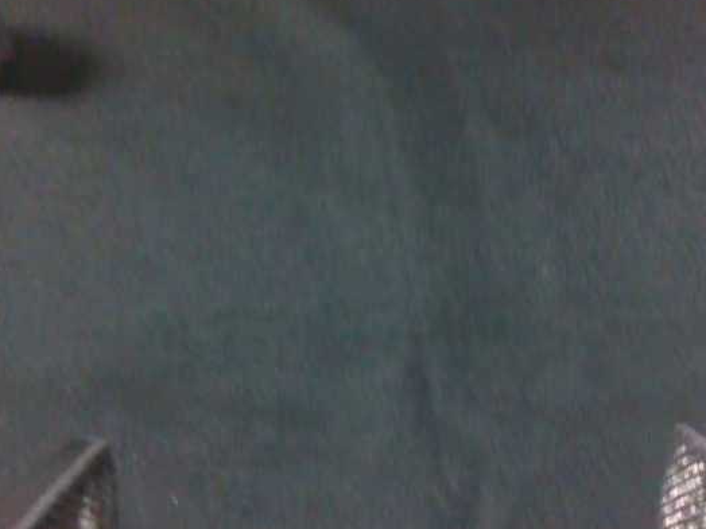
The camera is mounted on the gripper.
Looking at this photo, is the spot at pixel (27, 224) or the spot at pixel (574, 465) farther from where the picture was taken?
The spot at pixel (27, 224)
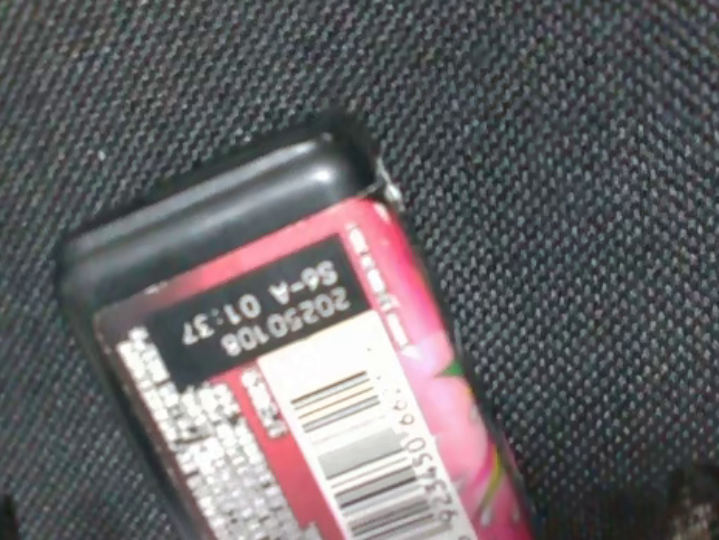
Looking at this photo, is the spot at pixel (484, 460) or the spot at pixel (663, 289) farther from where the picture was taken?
The spot at pixel (663, 289)
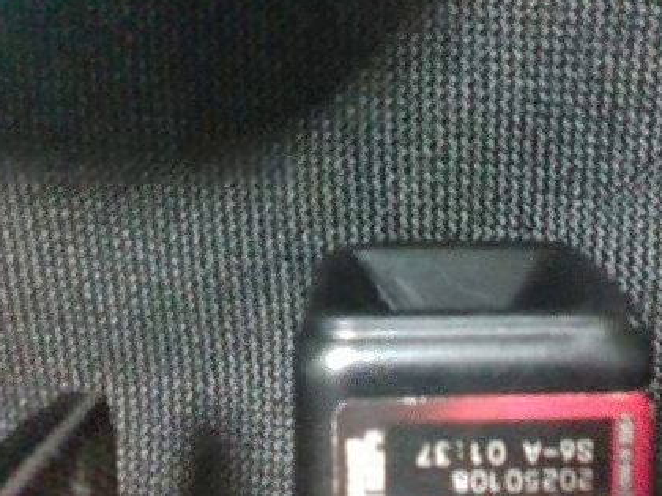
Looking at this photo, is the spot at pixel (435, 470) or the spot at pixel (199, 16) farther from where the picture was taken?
The spot at pixel (199, 16)
